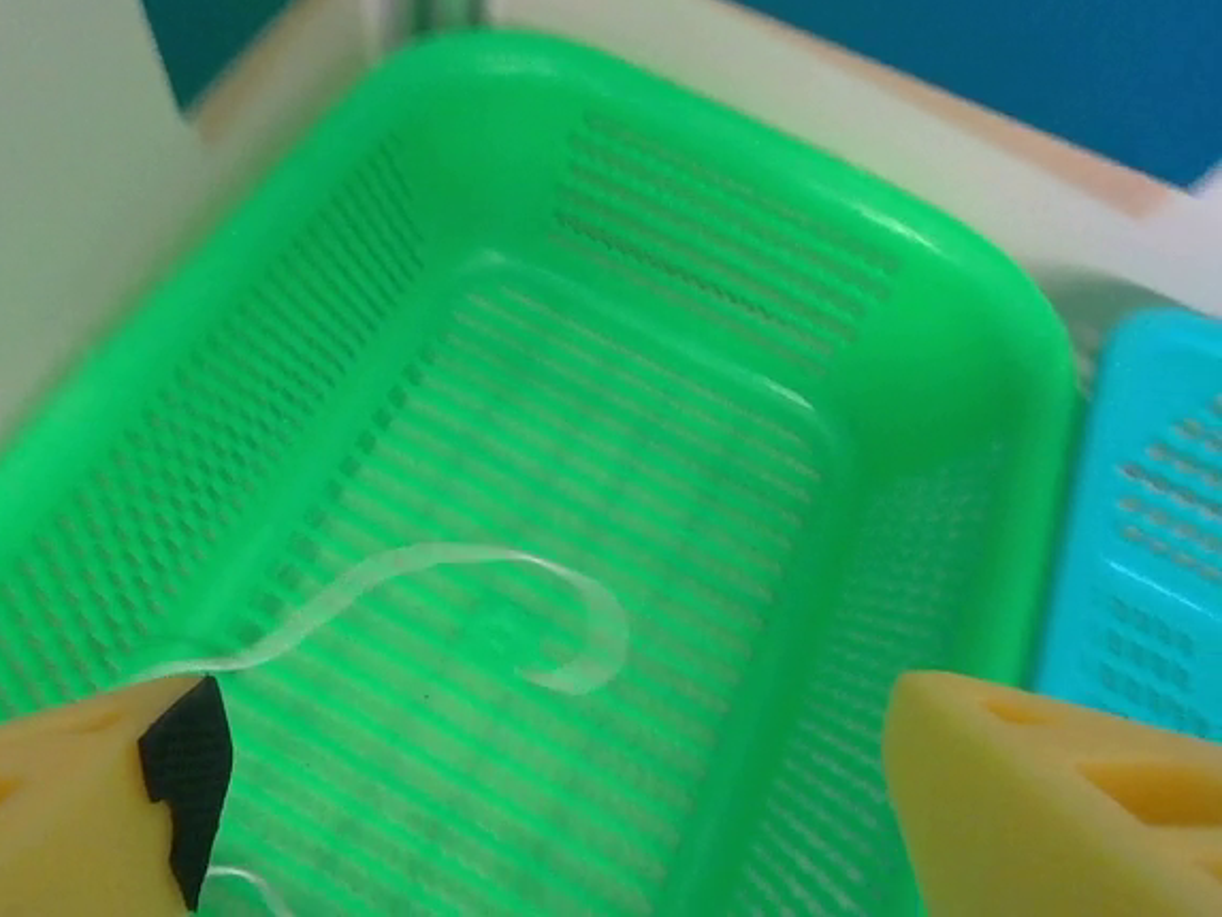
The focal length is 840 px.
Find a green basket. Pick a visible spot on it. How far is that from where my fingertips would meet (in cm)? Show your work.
Where the fingertips would meet: pixel (554, 716), depth ≈ 9.4 cm
Green basket: pixel (926, 299), depth ≈ 30.2 cm
Ahead = object depth − fingertip depth = 30.2 − 9.4 = 20.8 cm
Right of the fingertips ≈ 13.8 cm
Down from the fingertips ≈ -7.3 cm
Total distance = √(ahead² + right² + down²) = √(20.8² + 13.8² + (-7.3)²) = 26.0 cm
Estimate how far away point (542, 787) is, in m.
0.278
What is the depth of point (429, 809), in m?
0.271
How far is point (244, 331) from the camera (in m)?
0.256
